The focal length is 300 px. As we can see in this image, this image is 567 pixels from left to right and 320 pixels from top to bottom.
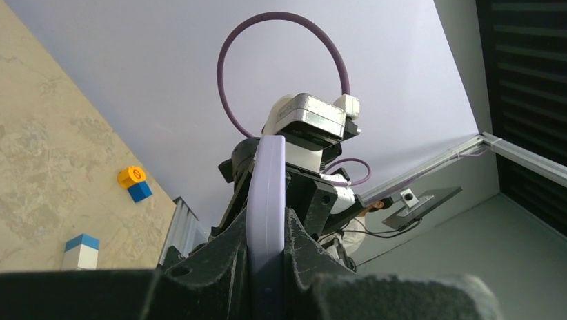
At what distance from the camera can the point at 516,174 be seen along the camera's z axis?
9.210ft

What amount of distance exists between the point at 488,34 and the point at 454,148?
6.256 ft

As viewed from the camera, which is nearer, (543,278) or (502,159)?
(543,278)

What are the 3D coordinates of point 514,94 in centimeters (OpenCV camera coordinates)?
(183.3, -51.8, 231.0)

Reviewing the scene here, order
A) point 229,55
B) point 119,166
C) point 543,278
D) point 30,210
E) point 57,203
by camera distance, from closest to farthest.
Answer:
point 30,210, point 57,203, point 119,166, point 229,55, point 543,278

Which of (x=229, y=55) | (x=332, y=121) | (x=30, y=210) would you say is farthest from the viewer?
(x=229, y=55)

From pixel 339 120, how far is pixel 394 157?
0.78 meters

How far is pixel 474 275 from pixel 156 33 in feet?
10.23

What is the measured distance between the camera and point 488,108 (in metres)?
2.54

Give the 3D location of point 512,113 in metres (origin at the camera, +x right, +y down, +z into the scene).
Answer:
(1.908, -0.385, 2.433)

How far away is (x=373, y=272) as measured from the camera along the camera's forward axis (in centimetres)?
310.3

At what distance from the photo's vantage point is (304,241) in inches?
3.77

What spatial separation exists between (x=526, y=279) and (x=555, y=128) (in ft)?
4.22

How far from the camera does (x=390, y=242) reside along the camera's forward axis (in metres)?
3.18

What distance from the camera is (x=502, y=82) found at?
2.36 metres

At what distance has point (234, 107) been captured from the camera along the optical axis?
2.638 feet

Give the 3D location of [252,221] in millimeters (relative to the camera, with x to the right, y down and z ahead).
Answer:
(-11, 21, 100)

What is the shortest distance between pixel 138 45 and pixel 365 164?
69.8 centimetres

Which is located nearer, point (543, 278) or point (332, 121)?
point (332, 121)

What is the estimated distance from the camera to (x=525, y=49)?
80.71 inches

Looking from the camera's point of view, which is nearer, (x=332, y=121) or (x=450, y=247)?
(x=332, y=121)

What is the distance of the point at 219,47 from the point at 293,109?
59.3 centimetres

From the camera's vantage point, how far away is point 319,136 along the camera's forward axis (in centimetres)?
22.6
